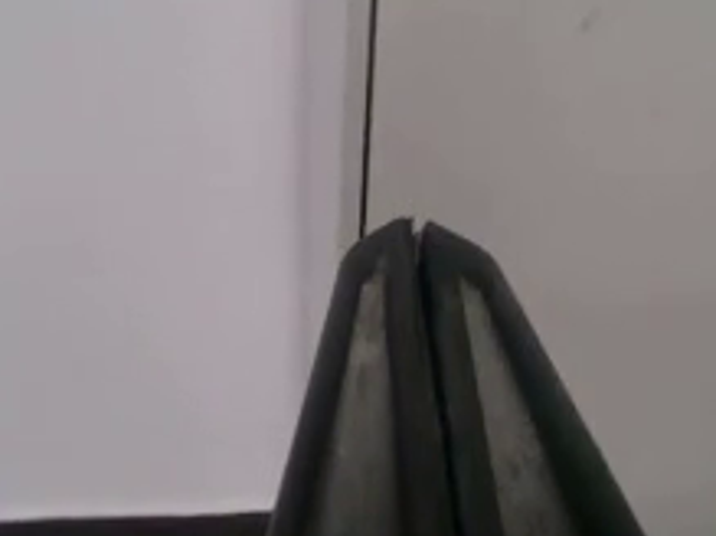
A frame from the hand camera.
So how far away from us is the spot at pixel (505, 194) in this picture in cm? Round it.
53
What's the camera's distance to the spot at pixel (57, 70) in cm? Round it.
79
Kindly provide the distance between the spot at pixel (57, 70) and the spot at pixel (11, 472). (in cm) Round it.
45
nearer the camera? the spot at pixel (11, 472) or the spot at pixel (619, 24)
spot at pixel (619, 24)
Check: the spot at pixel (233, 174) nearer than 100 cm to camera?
yes
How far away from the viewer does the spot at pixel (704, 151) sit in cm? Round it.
53
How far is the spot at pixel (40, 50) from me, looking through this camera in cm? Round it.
78
